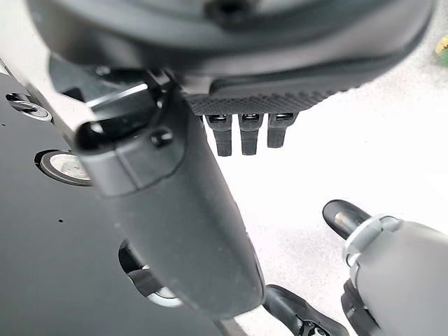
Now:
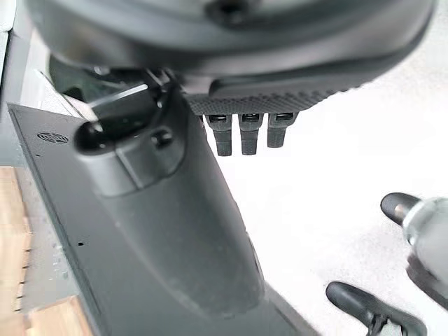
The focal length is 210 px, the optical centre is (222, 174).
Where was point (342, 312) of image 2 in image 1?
[273, 317]
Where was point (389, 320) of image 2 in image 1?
[316, 330]
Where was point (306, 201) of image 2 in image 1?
[252, 200]
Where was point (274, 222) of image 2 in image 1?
hidden
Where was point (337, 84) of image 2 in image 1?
on the gripper
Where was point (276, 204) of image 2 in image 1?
hidden
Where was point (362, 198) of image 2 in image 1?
[306, 202]
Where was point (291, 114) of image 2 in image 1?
on the gripper
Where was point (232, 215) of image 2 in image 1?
on the gripper
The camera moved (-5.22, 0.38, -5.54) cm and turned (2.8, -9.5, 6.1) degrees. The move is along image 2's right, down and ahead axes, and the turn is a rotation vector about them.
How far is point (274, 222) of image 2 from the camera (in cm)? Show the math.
Same point in image 1: hidden, so can't triangulate
Depth: about 59.0 cm
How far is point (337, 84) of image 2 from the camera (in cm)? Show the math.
Same point in image 1: it moves with the camera, so can't triangulate
Depth: about 5.5 cm
